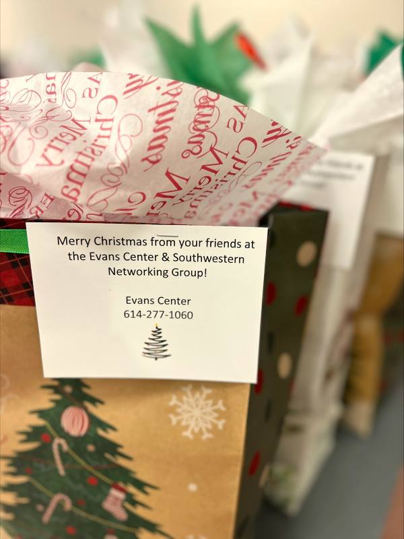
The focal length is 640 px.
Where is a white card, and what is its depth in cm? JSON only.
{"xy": [148, 299], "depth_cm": 28.5}
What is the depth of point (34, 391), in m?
0.312
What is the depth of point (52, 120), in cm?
25.2
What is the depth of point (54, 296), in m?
0.283
